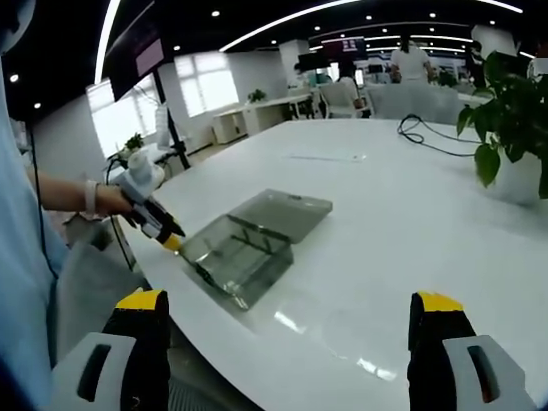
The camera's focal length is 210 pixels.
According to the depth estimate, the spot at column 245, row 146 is 101.7 cm from the camera.
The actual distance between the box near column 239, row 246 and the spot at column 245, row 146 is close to 74.7 cm.
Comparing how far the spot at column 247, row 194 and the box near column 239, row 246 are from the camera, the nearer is the box near column 239, row 246.
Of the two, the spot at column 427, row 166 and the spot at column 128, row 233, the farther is the spot at column 128, row 233.
